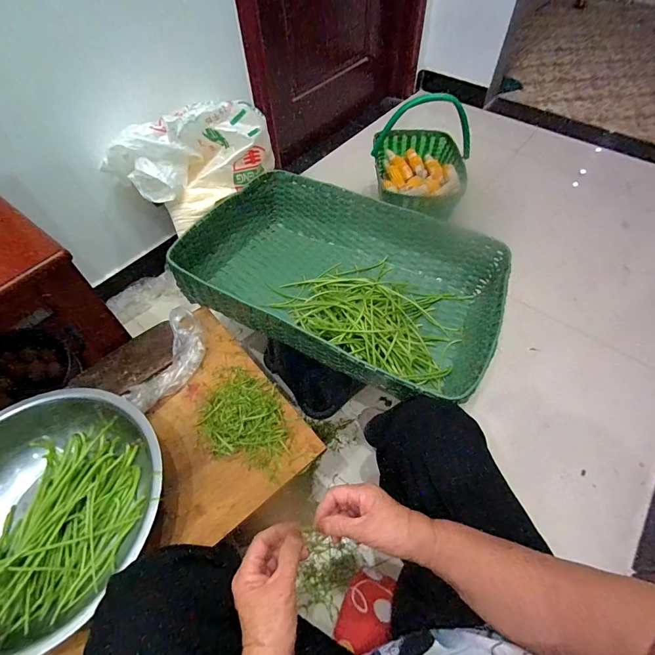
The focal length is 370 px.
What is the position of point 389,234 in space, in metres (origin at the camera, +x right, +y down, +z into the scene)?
(0.157, -0.235, 0.930)

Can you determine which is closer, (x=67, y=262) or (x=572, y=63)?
(x=67, y=262)

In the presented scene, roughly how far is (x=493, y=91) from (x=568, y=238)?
0.727m

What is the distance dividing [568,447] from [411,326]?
0.469m

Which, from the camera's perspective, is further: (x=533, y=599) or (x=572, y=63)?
(x=572, y=63)

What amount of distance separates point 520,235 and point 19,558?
1.917 meters

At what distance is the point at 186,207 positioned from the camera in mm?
926

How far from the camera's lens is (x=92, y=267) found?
101.4 cm

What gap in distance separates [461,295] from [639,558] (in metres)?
0.623

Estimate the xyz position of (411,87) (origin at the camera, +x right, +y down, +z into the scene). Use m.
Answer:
(0.389, -1.116, 1.710)

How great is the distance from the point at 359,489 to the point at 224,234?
2.261ft

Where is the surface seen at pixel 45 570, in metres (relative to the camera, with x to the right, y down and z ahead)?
(-0.378, 0.326, 0.494)

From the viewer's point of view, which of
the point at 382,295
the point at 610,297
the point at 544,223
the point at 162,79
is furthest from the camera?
the point at 544,223

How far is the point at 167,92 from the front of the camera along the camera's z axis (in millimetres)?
970

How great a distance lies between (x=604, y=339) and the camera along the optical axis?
101.4 cm

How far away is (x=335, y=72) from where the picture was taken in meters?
1.427

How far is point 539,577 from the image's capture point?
0.314 meters

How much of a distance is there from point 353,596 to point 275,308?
1.797ft

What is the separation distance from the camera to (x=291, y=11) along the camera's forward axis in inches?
47.68

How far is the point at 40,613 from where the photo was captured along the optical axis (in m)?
0.476

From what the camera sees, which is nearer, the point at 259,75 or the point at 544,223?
the point at 259,75

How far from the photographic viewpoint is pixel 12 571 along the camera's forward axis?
18.96 inches

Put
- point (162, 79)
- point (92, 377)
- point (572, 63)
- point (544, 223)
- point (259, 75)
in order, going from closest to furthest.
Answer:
point (92, 377), point (162, 79), point (259, 75), point (544, 223), point (572, 63)
